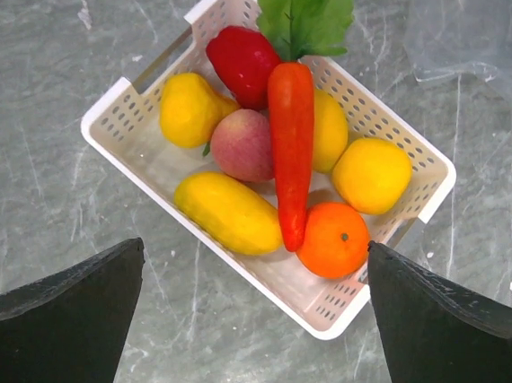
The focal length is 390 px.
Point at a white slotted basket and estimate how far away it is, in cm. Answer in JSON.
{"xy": [322, 302], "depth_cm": 39.4}
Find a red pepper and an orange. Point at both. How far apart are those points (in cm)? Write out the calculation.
Red pepper: pixel (243, 56), depth ~ 37.4 cm
Orange: pixel (333, 251), depth ~ 36.1 cm
Difference in the image plane ~ 20.5 cm
Depth difference = 37.4 - 36.1 = 1.3 cm
Distance = sqrt(difference in the image plane**2 + depth difference**2) = sqrt(20.5**2 + 1.3**2) = 20.5 cm
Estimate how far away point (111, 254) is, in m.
0.125
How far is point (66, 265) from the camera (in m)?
0.400
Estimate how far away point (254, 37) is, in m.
0.375
